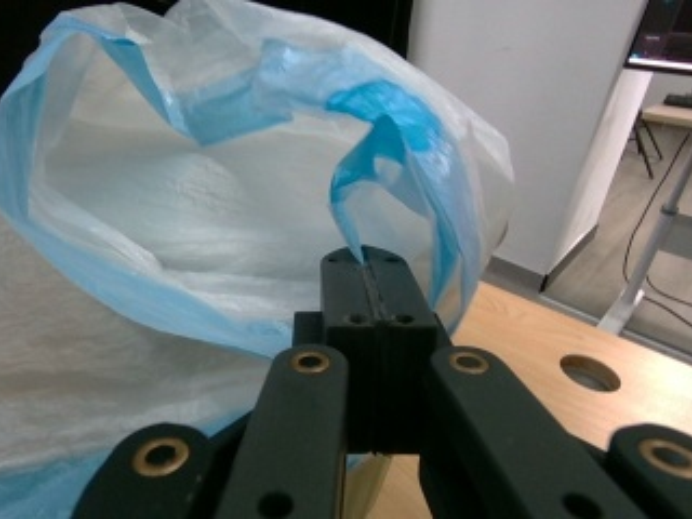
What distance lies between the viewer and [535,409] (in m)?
0.062

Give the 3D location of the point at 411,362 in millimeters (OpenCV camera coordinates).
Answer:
(11, 17, 80)

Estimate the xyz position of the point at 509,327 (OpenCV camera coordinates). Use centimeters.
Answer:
(16.3, 6.8, 48.2)

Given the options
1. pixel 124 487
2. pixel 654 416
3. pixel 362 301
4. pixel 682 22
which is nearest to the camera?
pixel 124 487

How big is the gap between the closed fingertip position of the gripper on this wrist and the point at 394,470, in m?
0.243

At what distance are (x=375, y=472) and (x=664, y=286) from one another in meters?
2.210

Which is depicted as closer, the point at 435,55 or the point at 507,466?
the point at 507,466

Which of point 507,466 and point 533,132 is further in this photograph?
point 533,132

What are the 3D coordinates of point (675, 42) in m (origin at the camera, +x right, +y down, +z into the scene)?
(0.986, -0.652, 1.459)

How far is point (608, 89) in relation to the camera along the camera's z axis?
1.537m

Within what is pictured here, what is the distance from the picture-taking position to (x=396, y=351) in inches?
3.15

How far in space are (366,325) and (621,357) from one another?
46.3cm

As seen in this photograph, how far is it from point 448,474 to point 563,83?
1.786 meters

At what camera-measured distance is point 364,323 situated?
8.0 cm

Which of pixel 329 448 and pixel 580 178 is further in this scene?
pixel 580 178

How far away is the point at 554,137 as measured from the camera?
1.665 metres

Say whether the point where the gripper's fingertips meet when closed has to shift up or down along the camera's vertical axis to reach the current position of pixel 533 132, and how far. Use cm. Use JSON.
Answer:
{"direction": "up", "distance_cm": 45.3}

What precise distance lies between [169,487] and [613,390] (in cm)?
45.2

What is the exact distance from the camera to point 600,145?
1717 mm

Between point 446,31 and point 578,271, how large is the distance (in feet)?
3.661

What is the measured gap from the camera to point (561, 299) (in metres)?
1.806

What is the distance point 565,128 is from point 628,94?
33.1 centimetres

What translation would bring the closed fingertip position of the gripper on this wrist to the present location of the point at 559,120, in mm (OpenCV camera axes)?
(721, -482, 1526)

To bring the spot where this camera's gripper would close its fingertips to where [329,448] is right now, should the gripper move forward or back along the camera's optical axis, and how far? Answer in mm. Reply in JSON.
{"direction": "back", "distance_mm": 59}

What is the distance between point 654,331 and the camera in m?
1.700

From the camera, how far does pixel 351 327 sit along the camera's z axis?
80 mm

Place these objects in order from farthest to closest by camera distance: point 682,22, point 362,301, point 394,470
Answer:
point 682,22 → point 394,470 → point 362,301
